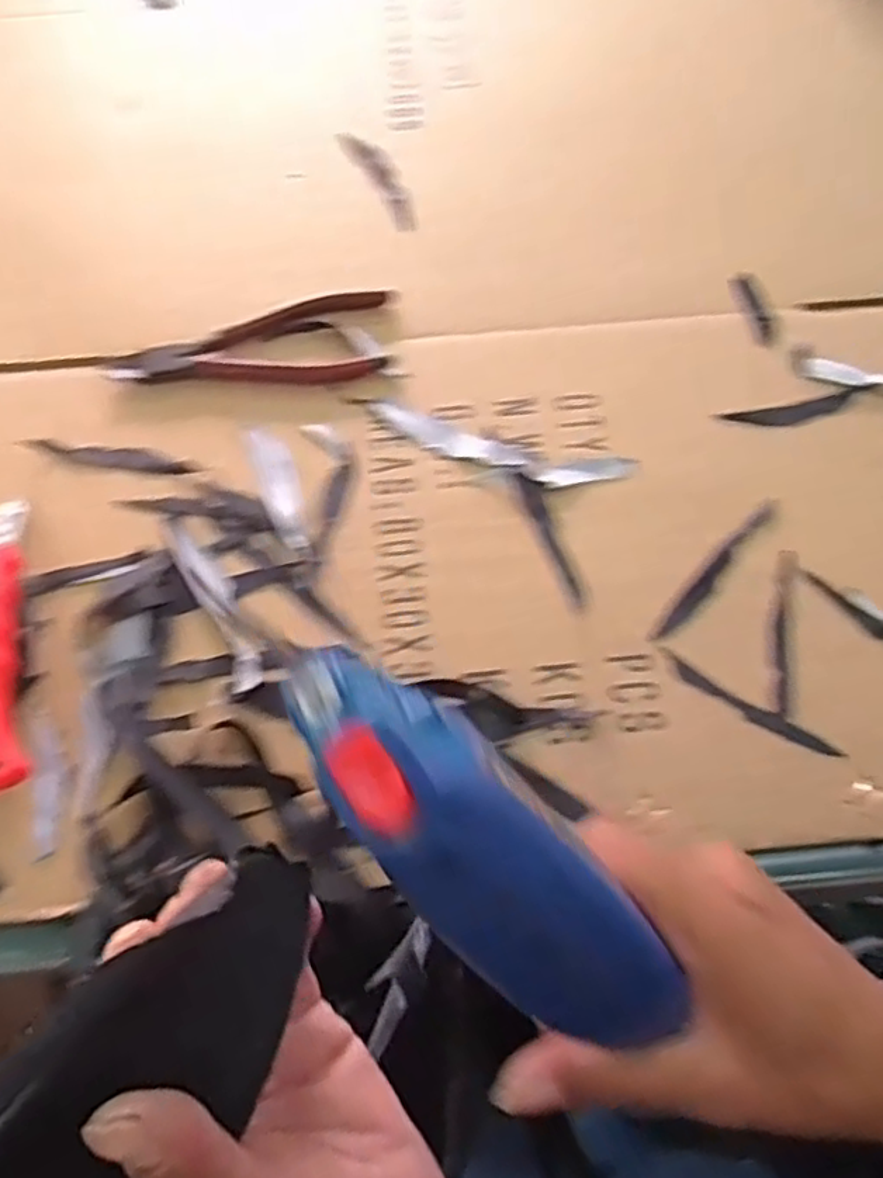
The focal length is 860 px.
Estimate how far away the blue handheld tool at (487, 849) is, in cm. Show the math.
Edge pixels: (298, 658), (657, 1042)
Physical span across the line of sight ≈ 12.9 cm
Apparent span = √((657 − 298)² + (1042 − 658)²) = 526 px
Depth = focal length × physical span / apparent span = 860 × 12.9 / 526 = 21.1 cm
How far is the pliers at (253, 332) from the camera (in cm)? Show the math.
Edge pixels: (106, 370), (370, 335)
Physical span across the line of sight ≈ 14.9 cm
Apparent span = √((370 − 106)² + (370 − 335)²) = 266 px
Depth = focal length × physical span / apparent span = 860 × 14.9 / 266 = 48.2 cm
